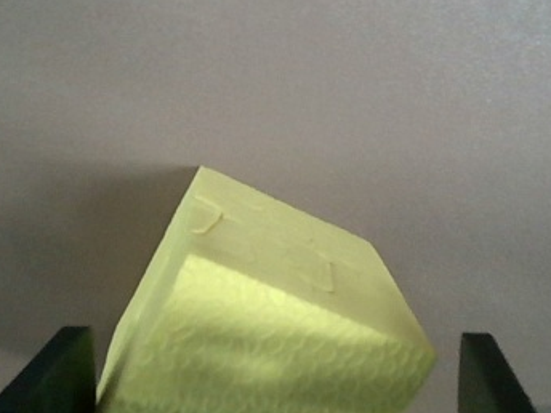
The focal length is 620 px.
Need the vertical delta between the gripper's pointing axis and the yellow block located at <271, 352> in end-effector coordinates. Measure in centimetres.
Answer: 2.0 cm up
